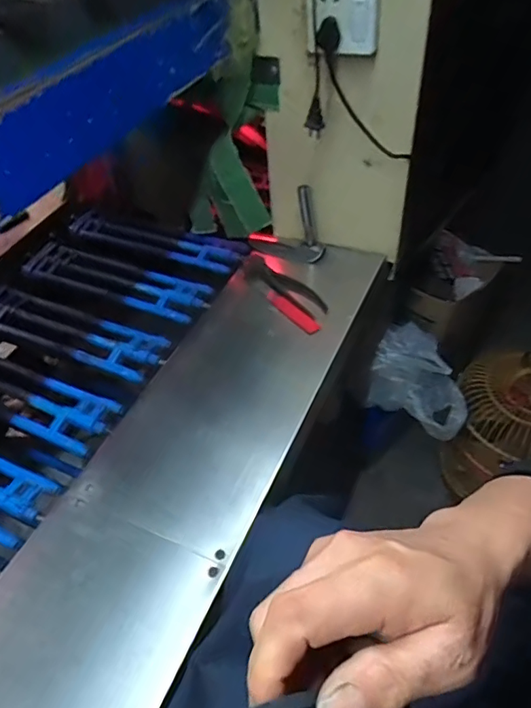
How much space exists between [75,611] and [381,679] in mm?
454

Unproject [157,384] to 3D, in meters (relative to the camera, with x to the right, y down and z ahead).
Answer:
(-0.165, 0.046, 0.786)

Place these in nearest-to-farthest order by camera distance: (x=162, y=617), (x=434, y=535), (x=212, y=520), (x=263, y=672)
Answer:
(x=263, y=672)
(x=434, y=535)
(x=162, y=617)
(x=212, y=520)

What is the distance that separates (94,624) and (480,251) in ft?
4.70

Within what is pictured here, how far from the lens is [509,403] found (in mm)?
1192

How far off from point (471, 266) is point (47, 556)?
4.666 feet

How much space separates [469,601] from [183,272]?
88.1 centimetres

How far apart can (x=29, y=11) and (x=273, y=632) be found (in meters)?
0.72

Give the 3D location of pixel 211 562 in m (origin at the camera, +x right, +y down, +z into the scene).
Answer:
(-0.060, 0.230, 0.570)

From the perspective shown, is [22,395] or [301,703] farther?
[22,395]

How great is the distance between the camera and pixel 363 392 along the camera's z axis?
3.949 feet

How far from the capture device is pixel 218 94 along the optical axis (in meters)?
0.76

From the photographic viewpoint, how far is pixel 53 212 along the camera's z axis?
3.880 ft

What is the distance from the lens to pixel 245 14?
0.69m

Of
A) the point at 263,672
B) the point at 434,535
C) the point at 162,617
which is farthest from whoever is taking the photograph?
the point at 162,617

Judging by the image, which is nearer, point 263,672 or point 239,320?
point 263,672

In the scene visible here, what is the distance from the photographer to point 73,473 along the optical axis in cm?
97.4

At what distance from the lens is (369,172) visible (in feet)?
2.72

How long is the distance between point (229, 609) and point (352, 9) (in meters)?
0.73

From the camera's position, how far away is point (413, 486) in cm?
141.0

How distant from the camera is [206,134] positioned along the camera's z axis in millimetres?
886

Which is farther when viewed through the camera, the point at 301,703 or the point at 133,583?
the point at 133,583

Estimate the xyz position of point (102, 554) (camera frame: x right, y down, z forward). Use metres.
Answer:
(-0.185, 0.229, 0.589)
